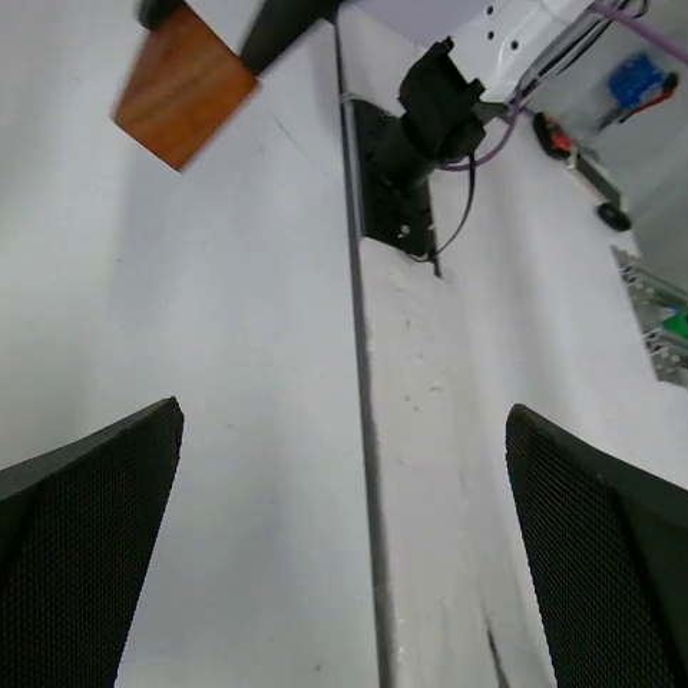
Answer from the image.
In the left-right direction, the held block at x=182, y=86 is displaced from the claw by 5.3 centimeters to the left.
